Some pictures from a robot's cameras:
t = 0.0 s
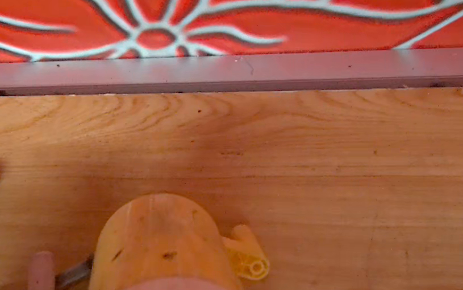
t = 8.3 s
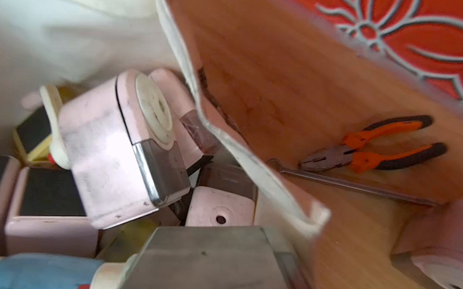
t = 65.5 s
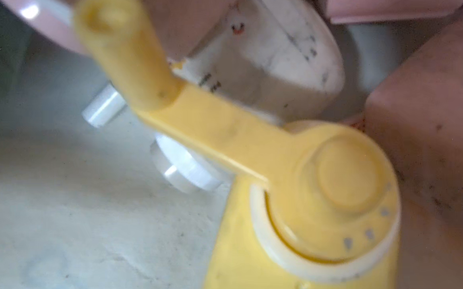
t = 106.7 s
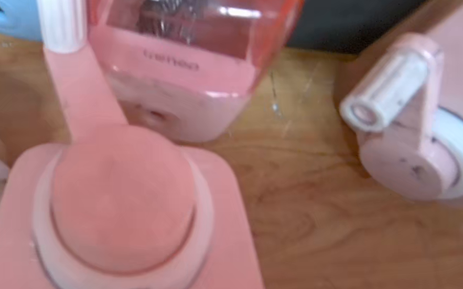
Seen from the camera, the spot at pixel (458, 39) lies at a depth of 116 millimetres.
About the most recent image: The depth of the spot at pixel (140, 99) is 115 millimetres.
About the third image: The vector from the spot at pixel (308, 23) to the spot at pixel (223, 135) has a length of 51 millimetres.
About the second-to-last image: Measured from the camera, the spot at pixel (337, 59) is 88 millimetres away.
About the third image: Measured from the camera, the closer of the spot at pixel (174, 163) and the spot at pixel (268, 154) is the spot at pixel (268, 154).
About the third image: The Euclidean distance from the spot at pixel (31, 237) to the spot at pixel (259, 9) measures 112 millimetres.
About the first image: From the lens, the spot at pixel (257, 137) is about 222 millimetres away.
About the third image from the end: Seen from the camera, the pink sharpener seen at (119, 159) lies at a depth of 166 millimetres.
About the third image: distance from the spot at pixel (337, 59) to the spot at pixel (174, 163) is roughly 67 millimetres
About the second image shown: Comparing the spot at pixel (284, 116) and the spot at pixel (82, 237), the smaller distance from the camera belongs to the spot at pixel (82, 237).
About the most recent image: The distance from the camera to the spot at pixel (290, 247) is 149 millimetres.
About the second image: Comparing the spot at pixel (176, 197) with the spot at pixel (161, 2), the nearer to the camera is the spot at pixel (161, 2).
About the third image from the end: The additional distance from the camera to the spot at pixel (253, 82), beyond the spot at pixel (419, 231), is 118 millimetres.
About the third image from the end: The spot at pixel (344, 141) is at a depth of 335 millimetres.
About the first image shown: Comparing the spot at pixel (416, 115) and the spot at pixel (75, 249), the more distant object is the spot at pixel (416, 115).
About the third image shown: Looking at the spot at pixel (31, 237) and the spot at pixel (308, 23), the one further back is the spot at pixel (31, 237).
